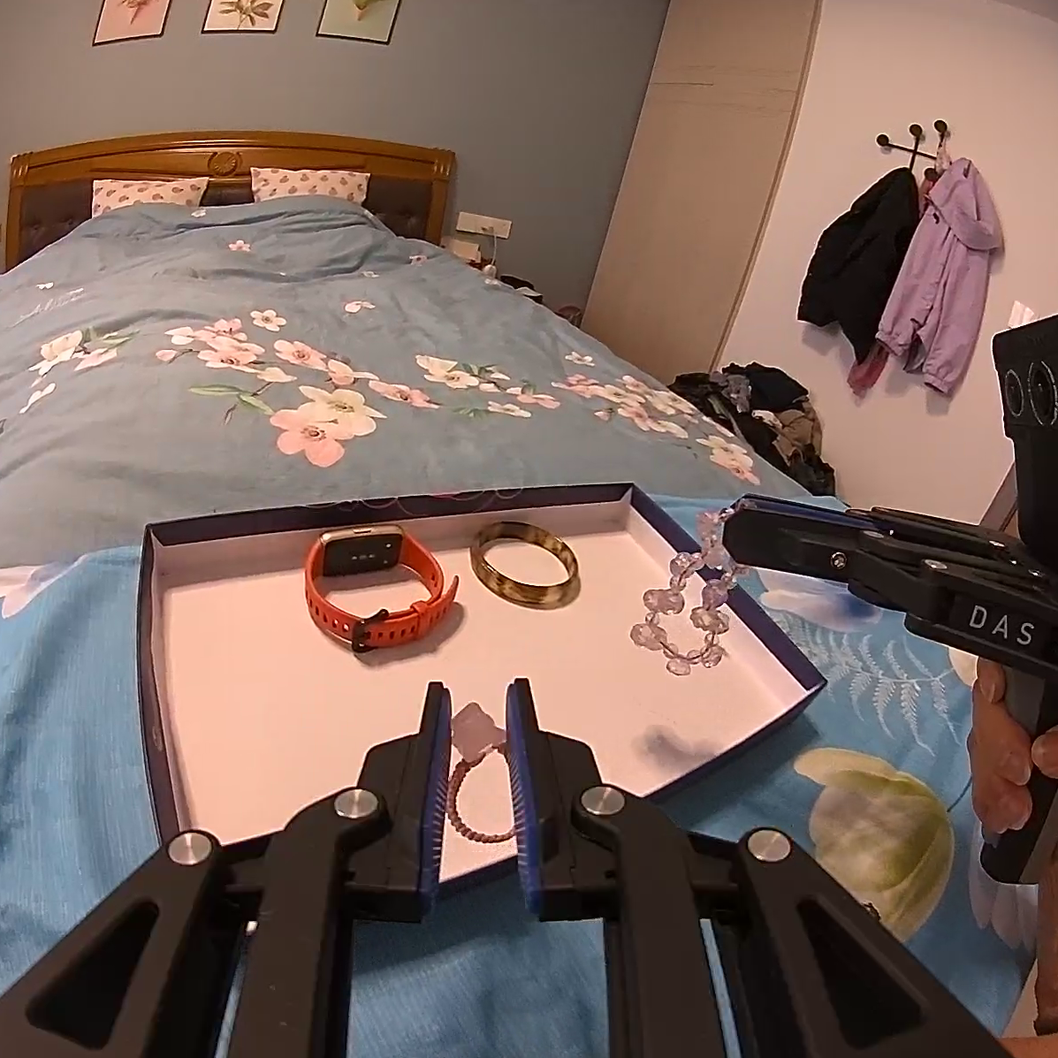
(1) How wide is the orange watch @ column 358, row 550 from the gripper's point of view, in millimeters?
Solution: 68 mm.
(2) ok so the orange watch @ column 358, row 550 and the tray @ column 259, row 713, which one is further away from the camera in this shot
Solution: The orange watch.
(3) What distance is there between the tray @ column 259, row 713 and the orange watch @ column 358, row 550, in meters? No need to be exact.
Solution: 0.10 m.
